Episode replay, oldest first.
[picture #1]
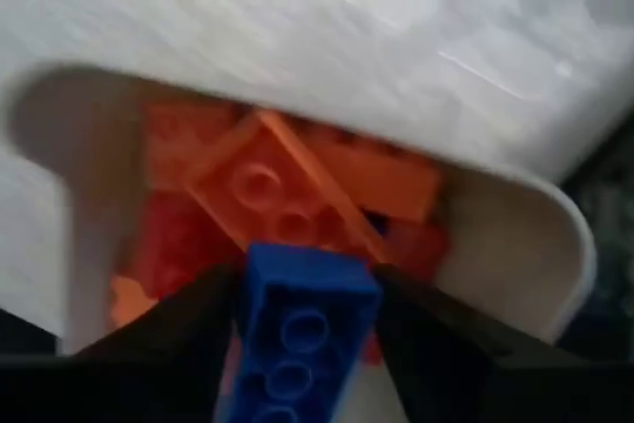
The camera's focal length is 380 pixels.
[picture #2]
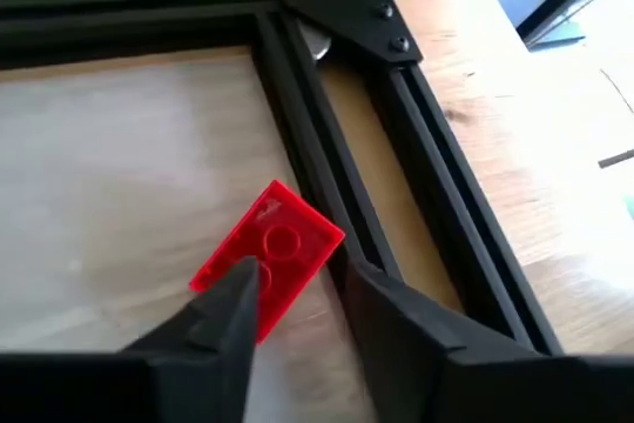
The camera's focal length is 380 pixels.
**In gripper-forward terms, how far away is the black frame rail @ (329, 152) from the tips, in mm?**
76 millimeters

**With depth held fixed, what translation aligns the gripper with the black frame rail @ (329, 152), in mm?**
right: 17 millimeters / up: 19 millimeters

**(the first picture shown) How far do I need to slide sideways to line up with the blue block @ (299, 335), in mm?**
left: 3 millimeters

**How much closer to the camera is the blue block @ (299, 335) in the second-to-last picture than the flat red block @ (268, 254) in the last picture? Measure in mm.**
41 millimeters

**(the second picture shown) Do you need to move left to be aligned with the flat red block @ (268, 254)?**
yes

